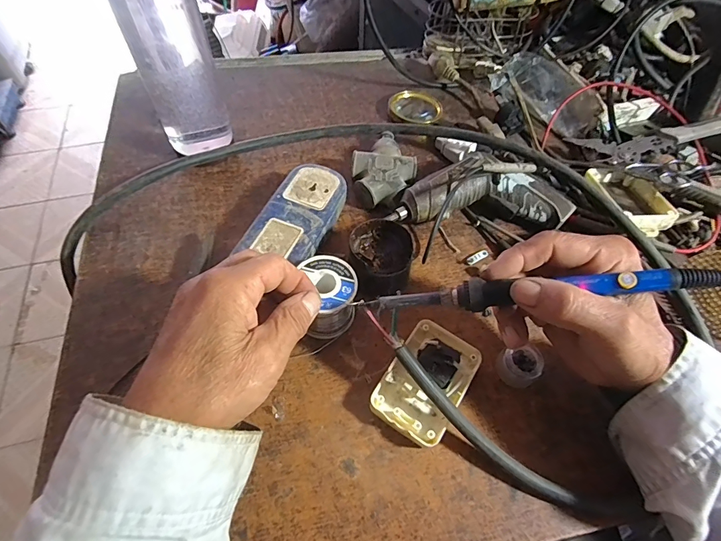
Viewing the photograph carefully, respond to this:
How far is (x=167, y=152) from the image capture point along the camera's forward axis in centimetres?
44.3

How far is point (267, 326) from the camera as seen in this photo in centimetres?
22.9

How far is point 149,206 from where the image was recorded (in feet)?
1.311

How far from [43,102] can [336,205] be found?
6.855ft

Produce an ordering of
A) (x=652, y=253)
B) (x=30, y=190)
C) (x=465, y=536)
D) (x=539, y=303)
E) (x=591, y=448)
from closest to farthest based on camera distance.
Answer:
(x=539, y=303)
(x=465, y=536)
(x=591, y=448)
(x=652, y=253)
(x=30, y=190)

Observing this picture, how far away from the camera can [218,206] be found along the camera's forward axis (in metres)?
0.405

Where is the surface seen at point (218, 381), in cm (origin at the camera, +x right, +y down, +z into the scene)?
(-7.3, 5.7, 19.9)

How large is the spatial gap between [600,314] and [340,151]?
0.338 meters

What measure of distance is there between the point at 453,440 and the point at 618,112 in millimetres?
445

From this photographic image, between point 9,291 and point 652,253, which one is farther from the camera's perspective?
point 9,291

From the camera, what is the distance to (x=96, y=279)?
349 millimetres

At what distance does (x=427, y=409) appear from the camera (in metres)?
0.299

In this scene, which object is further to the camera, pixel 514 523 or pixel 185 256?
pixel 185 256

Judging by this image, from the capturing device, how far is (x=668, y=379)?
224 mm

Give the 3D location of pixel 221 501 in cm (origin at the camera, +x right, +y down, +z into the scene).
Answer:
(-7.4, 12.3, 20.4)

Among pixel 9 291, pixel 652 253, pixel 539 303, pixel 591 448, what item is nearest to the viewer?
pixel 539 303

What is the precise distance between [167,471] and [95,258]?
0.260 m

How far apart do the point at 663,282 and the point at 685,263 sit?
221mm

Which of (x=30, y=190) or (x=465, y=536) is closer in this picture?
(x=465, y=536)

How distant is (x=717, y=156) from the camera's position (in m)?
0.457

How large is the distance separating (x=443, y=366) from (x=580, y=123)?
1.301ft

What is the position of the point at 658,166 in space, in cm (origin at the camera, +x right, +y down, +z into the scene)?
(32.0, -11.1, 41.0)

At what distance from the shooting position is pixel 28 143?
1.634 metres
